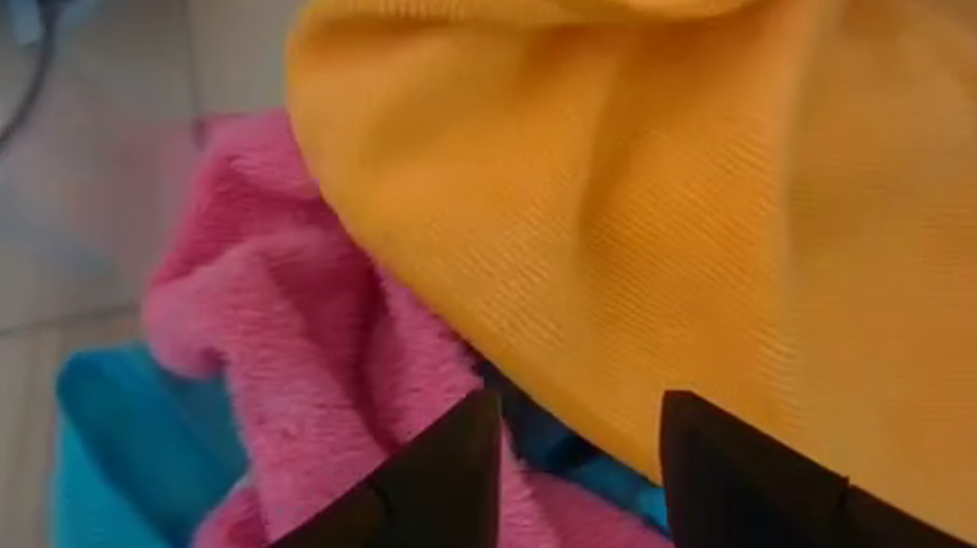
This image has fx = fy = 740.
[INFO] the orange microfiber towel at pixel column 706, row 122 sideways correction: Right 3.0 centimetres
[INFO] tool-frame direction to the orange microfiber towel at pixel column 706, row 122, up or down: Up
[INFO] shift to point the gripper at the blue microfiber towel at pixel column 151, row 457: Left 11.3 centimetres, then down 5.3 centimetres
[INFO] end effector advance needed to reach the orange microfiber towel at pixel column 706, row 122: 7.4 centimetres
